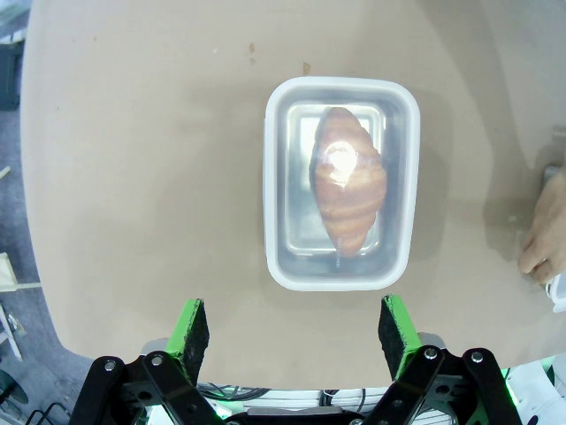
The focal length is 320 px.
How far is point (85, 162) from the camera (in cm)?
32.6
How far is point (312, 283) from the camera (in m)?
0.313
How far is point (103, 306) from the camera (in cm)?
38.0
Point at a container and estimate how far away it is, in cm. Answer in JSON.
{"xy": [305, 261], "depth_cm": 35.1}
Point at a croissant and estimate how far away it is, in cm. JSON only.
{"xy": [348, 177], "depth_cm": 28.1}
